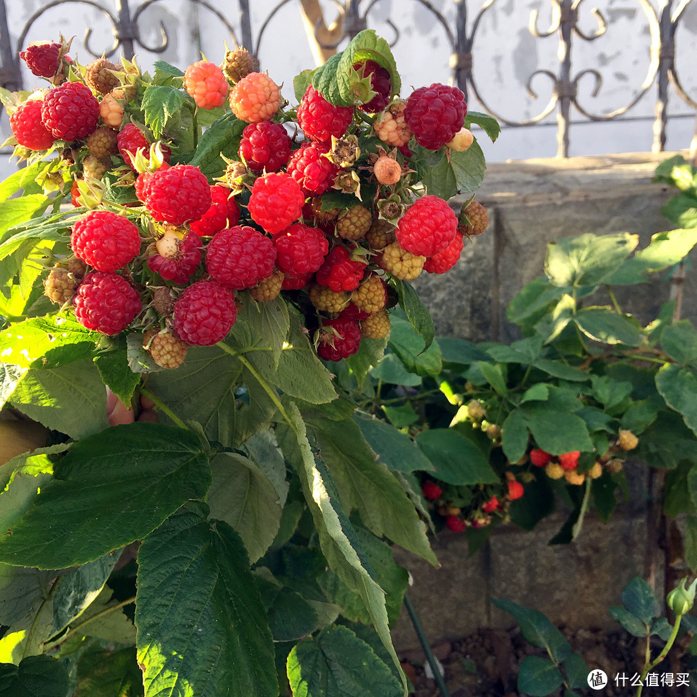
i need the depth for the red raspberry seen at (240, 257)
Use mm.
249 millimeters.

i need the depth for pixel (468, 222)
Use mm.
281 millimeters.

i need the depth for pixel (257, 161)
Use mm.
264 millimeters.

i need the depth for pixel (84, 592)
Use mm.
298 millimeters.

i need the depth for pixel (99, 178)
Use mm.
284 millimeters.

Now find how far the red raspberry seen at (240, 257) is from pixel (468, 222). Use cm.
7.1 centimeters.

